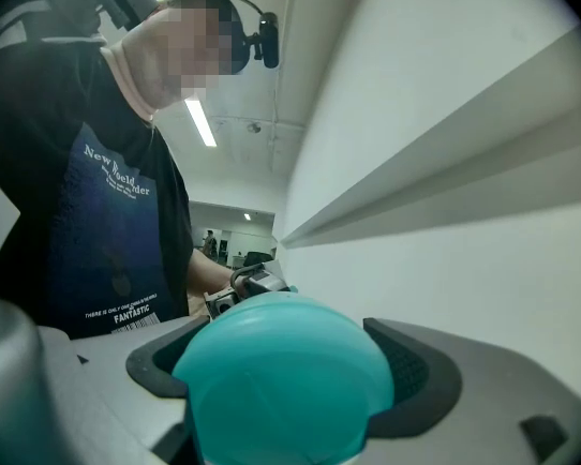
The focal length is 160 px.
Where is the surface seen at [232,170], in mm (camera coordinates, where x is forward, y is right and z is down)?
(3610, -1372, -1478)

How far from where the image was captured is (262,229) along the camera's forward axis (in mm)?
5730

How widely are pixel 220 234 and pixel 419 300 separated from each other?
19.189 feet

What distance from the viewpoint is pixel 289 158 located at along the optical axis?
9.990 ft

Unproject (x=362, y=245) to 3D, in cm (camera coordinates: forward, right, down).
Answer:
(69.7, 32.6, 5.8)

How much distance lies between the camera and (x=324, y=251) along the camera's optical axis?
3.862ft

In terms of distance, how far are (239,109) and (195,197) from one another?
2236mm

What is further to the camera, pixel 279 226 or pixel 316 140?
pixel 279 226

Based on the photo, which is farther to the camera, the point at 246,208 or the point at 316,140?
the point at 246,208

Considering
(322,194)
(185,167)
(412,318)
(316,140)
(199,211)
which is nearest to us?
(412,318)

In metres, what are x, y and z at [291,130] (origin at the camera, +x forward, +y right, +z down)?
(2.284, 0.019, -1.574)

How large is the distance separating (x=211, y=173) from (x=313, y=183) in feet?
10.937

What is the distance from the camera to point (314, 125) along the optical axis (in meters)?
1.424

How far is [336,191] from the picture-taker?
2.280 feet

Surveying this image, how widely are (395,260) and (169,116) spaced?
12.611 feet

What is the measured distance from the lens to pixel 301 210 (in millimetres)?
1441

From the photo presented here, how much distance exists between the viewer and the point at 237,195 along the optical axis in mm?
3538

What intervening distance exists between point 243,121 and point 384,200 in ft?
8.791

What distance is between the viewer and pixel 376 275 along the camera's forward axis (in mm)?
565

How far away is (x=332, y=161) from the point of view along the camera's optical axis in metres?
0.793

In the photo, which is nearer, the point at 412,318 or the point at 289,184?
the point at 412,318

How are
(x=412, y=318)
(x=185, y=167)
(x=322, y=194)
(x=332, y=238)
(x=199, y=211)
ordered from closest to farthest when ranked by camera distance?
(x=412, y=318) → (x=322, y=194) → (x=332, y=238) → (x=185, y=167) → (x=199, y=211)

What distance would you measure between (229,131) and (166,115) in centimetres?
128.8
